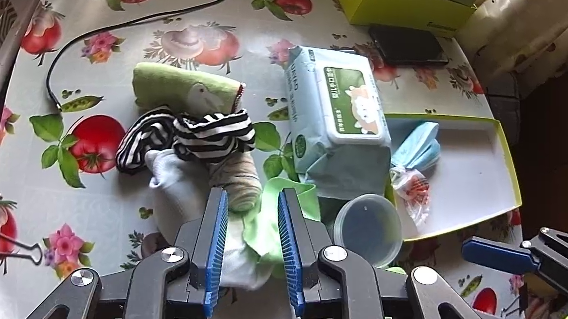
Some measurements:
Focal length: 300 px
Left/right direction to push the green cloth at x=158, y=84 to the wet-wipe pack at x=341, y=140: right.
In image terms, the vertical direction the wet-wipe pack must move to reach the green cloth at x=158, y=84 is up.
